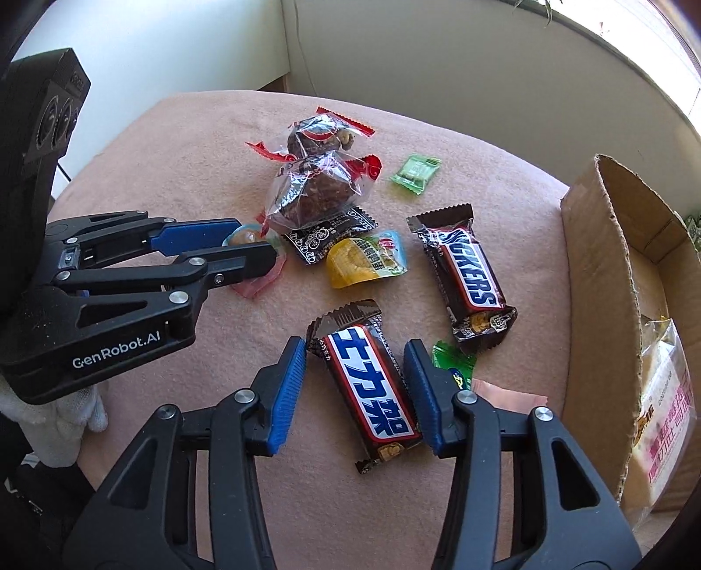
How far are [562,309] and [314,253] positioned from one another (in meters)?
0.157

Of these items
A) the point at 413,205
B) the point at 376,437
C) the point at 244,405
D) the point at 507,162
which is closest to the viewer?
the point at 244,405

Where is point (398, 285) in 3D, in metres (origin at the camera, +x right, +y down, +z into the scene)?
(0.025, 0.004, 0.143)

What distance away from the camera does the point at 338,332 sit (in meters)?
0.115

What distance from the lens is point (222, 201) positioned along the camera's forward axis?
0.177 m

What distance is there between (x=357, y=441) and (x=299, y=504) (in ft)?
0.143

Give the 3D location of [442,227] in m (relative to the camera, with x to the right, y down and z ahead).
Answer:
(0.052, -0.028, 0.148)

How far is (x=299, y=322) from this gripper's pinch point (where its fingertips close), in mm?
32

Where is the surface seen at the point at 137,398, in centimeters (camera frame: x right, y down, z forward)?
(-12.7, 7.2, 11.0)

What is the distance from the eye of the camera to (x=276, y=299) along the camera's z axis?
14.2cm

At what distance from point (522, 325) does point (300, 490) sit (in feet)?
0.470

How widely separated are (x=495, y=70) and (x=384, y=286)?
55.4 centimetres

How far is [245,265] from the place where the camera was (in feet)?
0.395

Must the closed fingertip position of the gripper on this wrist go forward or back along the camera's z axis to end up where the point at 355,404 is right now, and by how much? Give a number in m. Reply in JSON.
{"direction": "back", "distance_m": 0.029}

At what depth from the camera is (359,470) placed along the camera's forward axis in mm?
97

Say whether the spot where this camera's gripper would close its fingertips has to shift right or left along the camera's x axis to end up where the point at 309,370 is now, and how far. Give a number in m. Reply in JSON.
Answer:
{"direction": "left", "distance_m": 0.021}

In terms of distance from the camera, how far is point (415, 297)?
13.9 cm

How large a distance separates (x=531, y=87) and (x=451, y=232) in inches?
20.47

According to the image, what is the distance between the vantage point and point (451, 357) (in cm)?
12.2

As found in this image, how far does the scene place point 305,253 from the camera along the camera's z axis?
14.7 centimetres

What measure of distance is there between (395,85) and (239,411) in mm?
674

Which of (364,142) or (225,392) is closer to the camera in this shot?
(225,392)

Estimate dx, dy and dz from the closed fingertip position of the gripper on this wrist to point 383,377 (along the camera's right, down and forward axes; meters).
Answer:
(0.012, 0.004, -0.025)

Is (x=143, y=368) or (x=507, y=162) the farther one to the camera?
(x=507, y=162)

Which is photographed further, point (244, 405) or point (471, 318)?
point (471, 318)

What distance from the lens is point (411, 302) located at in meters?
0.138

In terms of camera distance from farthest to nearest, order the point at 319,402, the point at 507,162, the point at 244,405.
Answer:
the point at 507,162
the point at 319,402
the point at 244,405
